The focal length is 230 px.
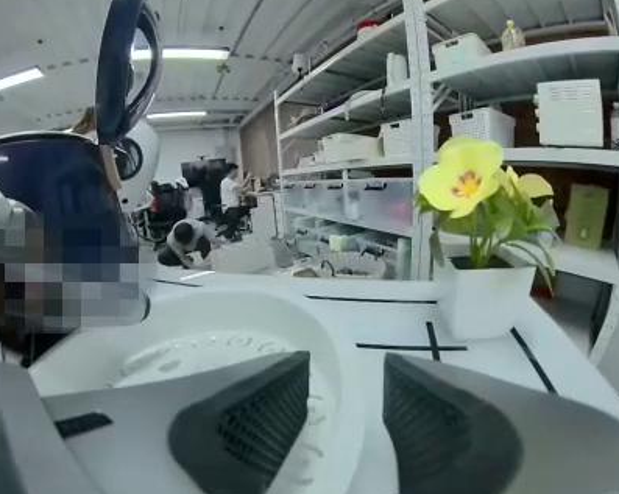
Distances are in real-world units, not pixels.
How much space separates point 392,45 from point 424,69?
518mm

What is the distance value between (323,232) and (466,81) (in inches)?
57.93

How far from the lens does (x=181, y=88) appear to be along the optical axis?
3.621 metres

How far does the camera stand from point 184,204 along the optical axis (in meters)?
4.502

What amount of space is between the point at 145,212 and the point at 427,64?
14.972 feet

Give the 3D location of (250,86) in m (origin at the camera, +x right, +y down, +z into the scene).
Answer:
(-1.240, -3.104, 4.046)

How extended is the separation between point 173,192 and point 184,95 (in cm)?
195.1

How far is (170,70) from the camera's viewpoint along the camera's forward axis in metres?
2.934

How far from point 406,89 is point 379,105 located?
33.9cm

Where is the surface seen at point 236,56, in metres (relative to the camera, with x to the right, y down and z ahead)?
(-1.168, -2.764, 2.864)

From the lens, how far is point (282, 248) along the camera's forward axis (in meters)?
2.498

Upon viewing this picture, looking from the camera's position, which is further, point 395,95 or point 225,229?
point 225,229

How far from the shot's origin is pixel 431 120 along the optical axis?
0.990 metres

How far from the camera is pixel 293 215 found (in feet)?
9.896

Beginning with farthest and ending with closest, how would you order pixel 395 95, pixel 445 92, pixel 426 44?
pixel 395 95, pixel 445 92, pixel 426 44

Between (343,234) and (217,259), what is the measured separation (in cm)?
122.9

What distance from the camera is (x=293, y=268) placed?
84.22 inches

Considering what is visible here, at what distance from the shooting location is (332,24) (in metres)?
2.161

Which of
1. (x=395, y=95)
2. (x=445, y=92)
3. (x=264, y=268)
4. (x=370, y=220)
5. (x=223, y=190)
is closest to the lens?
(x=445, y=92)

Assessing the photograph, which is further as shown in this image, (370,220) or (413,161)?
(370,220)

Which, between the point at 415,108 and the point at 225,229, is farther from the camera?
the point at 225,229

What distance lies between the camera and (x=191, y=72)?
3.120 m

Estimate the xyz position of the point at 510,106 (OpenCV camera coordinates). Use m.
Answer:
(1.235, -0.895, 1.008)
